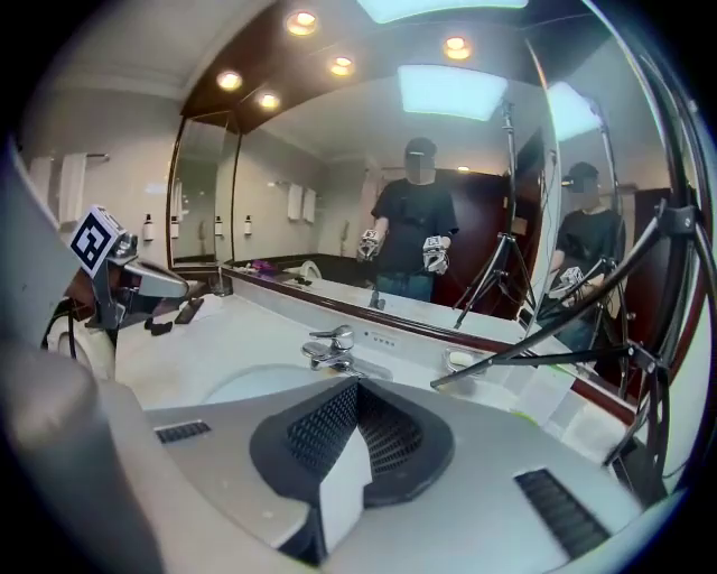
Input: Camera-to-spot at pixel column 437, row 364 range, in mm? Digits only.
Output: 412
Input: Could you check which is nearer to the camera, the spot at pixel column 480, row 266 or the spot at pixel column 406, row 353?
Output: spot at pixel column 406, row 353
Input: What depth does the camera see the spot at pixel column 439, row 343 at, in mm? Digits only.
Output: 397
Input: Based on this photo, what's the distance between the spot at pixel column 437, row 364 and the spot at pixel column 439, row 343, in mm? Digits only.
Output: 68
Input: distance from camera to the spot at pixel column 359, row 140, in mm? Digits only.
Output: 1470
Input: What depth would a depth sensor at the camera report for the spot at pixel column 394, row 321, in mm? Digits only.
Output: 437
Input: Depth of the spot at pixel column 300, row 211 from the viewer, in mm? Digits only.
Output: 1683
